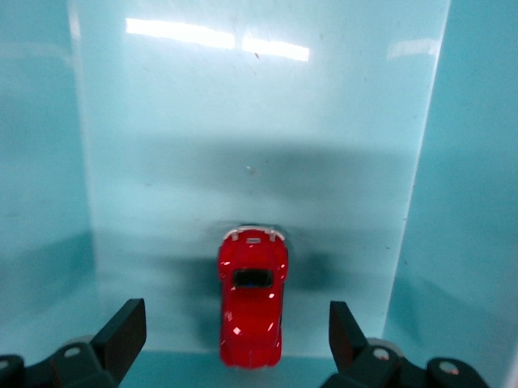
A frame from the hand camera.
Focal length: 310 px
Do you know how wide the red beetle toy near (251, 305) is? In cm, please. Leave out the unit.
3.8
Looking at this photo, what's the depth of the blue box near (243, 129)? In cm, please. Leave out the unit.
19.8
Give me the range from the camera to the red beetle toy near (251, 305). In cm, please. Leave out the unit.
19.2
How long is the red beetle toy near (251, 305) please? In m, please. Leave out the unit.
0.094
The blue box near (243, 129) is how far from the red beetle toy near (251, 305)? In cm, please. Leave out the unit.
11.0
